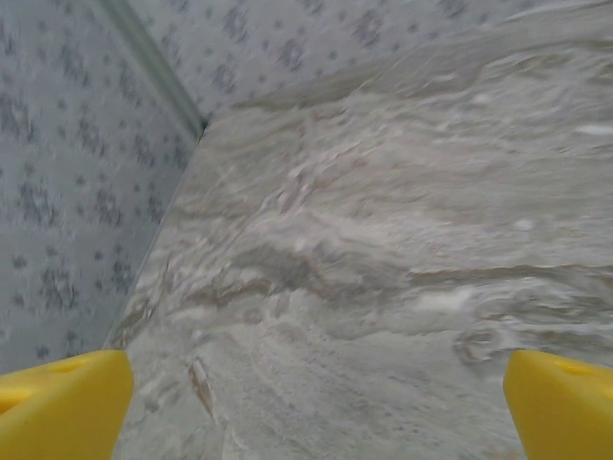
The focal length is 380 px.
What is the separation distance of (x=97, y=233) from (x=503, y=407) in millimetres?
424

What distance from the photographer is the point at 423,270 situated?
0.899 ft

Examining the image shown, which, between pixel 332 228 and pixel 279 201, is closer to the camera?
pixel 332 228

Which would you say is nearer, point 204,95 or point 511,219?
point 511,219

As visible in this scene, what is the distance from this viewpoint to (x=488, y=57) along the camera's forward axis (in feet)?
1.393

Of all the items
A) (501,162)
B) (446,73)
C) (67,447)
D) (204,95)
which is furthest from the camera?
(204,95)

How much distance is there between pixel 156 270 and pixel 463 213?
11.89 inches

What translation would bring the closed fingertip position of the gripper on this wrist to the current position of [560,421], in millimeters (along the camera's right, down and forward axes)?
(48, 2, -20)

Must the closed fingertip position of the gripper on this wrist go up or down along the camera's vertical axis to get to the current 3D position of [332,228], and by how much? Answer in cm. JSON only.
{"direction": "up", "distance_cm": 3.7}

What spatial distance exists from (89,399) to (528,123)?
374mm

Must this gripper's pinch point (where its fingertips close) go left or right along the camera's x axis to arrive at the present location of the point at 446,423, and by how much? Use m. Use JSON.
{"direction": "right", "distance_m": 0.074}

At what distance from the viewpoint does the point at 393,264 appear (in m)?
0.287

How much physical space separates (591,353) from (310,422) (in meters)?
0.164

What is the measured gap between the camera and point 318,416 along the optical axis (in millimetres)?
233

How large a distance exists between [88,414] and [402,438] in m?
0.181

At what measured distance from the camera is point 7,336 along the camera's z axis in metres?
0.317

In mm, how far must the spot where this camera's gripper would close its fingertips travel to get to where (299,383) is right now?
174

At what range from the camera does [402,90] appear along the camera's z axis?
44.4 cm

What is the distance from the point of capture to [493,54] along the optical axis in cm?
42.3

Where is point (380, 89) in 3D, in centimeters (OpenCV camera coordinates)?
(8.6, -17.4, 46.1)

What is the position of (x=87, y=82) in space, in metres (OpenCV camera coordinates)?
(-0.273, -0.180, 0.454)

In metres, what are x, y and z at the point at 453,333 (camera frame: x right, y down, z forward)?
(0.090, 0.065, 0.236)

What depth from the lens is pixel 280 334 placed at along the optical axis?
28.3 centimetres

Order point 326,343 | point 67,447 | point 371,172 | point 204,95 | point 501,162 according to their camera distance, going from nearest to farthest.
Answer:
point 67,447 → point 326,343 → point 501,162 → point 371,172 → point 204,95

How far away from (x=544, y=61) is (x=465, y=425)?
1.201 ft

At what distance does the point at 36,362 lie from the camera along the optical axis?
0.336 m

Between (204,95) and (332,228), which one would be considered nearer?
(332,228)
